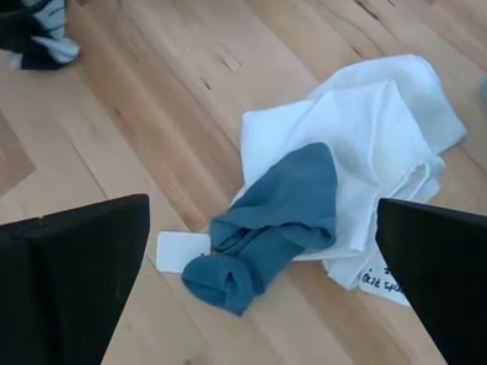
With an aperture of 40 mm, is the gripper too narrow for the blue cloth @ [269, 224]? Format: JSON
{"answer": true}
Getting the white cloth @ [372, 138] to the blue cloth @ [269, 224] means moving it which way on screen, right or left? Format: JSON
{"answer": "left"}
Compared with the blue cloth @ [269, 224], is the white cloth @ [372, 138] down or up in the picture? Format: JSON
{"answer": "up"}
